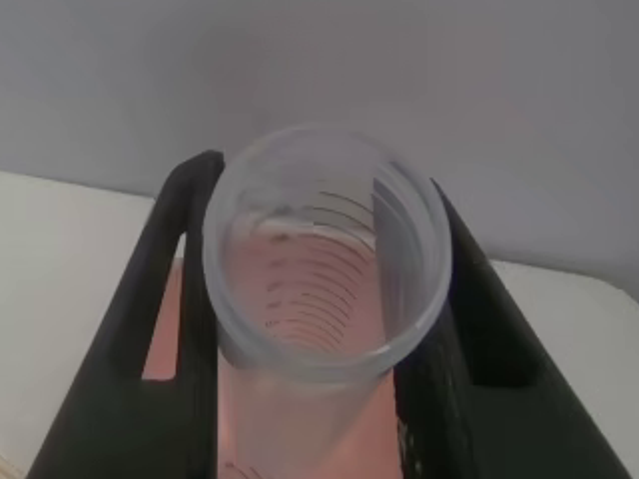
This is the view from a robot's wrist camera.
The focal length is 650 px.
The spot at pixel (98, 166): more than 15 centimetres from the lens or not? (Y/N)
Y

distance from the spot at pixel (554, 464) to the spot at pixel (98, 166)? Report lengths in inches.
13.2 inches

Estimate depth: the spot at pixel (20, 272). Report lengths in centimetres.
33.4 centimetres

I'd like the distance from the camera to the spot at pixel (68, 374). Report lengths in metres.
0.302 metres

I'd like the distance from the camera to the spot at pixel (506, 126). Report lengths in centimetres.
30.6 centimetres

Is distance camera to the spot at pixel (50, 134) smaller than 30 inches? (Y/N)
Y

